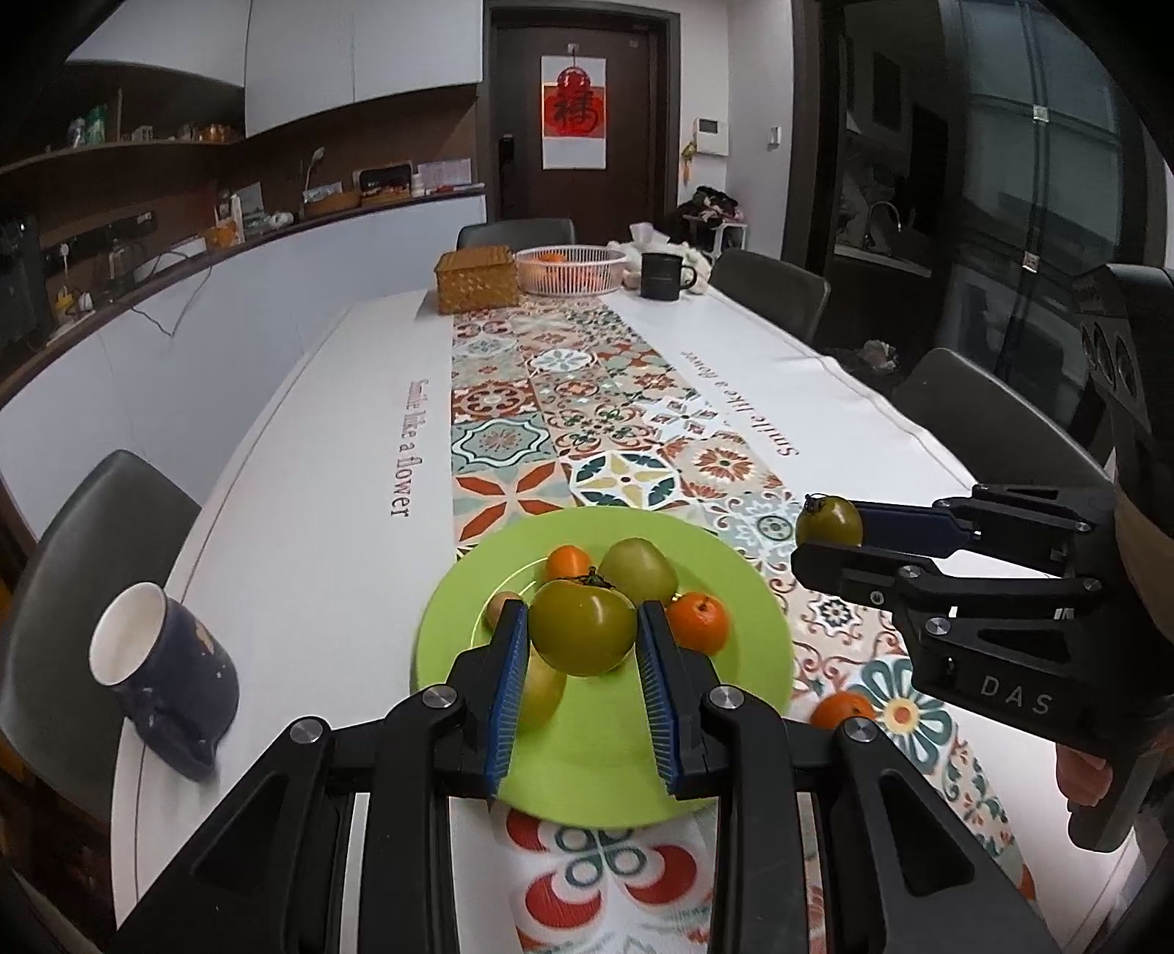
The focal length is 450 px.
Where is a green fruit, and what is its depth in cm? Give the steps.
Pixel: (633, 564)
Edge pixels: (612, 547), (671, 599)
Apparent size = sqrt((671 - 612)^2 + (599 - 547)^2) = 79 px
Real size: about 4.6 cm
Distance = focal length * real size / apparent size = 450 * 4.6 / 79 = 26.2 cm
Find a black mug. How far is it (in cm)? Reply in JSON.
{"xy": [658, 266], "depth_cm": 81.5}
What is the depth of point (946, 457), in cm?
42.6
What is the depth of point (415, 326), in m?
0.753
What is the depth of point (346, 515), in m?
0.357
